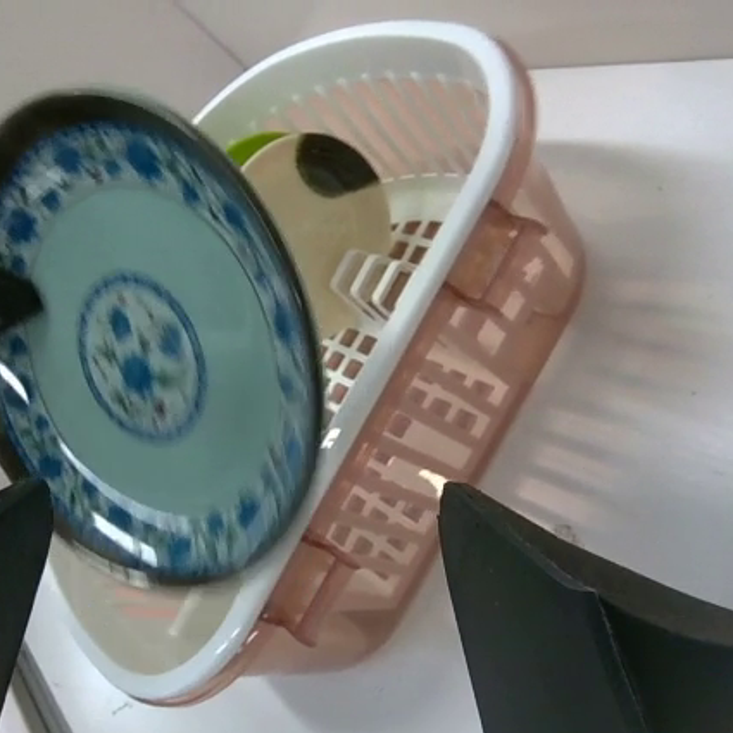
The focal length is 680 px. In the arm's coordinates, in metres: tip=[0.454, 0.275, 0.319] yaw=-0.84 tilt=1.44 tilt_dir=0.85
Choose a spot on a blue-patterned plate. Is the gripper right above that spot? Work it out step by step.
Blue-patterned plate: pixel (159, 395)
Going straight down, the gripper lands at: (657, 663)
Gap right in the image ≈ -0.047 m
Gap up in the image ≈ 0.050 m
Image right, in the arm's axes = (cos(yaw), sin(yaw)) = (cos(-0.84), sin(-0.84)) = (0.667, -0.745)
Image up, in the arm's axes = (-sin(yaw), cos(yaw)) = (0.745, 0.667)
Move = gap right * image right + gap up * image up = -0.047 * (0.667, -0.745) + 0.050 * (0.745, 0.667) = (0.006, 0.068) m
New position = tip + move = (0.454, 0.275) + (0.006, 0.068) = (0.460, 0.343) m
Length of the move = sqrt(0.006^2 + 0.068^2) = 0.068 m
Lined up (within 0.02 m)? 0.068 >= 0.02, so no
